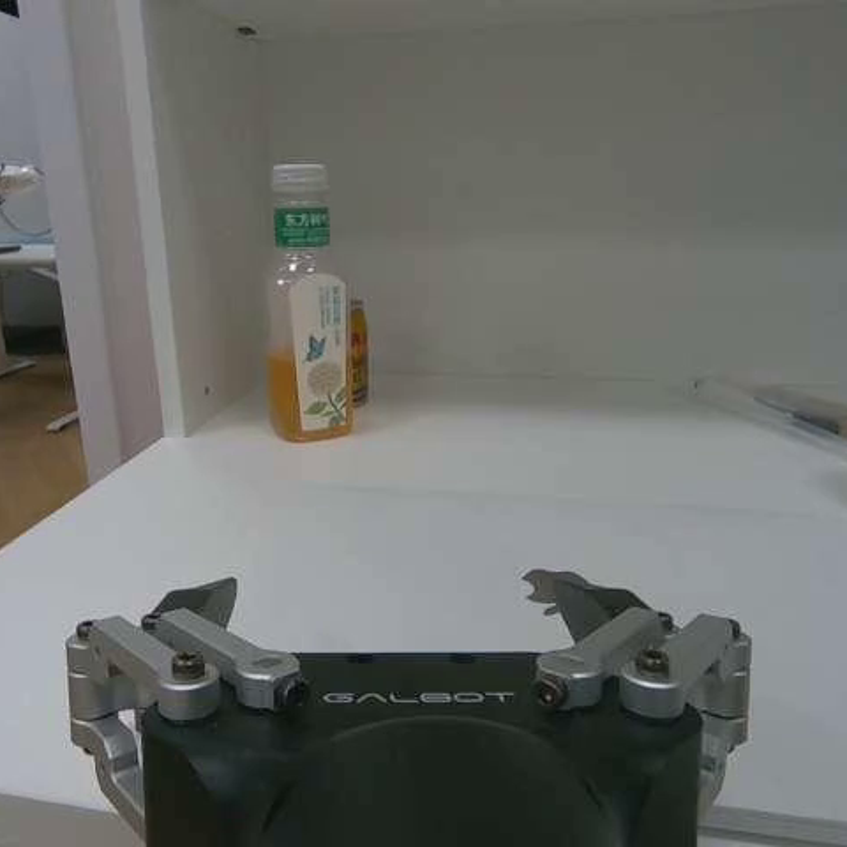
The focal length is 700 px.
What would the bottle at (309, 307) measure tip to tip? 20.2 cm
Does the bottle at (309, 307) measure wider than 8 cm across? no
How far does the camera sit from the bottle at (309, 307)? 50.8 cm
